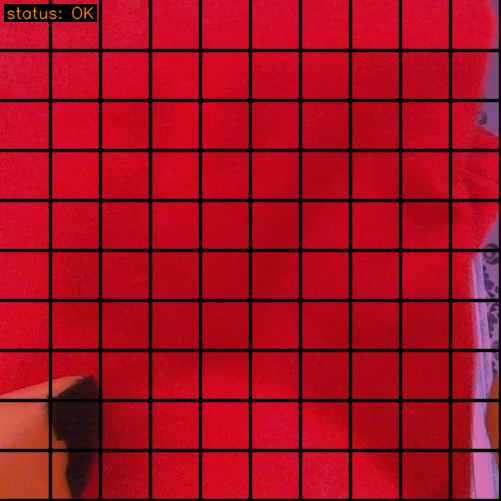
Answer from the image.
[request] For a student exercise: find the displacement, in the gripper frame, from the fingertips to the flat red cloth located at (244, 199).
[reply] To get to the flat red cloth located at (244, 199): 0.5 inches to the left, 1.0 inches up and 1.9 inches forward.
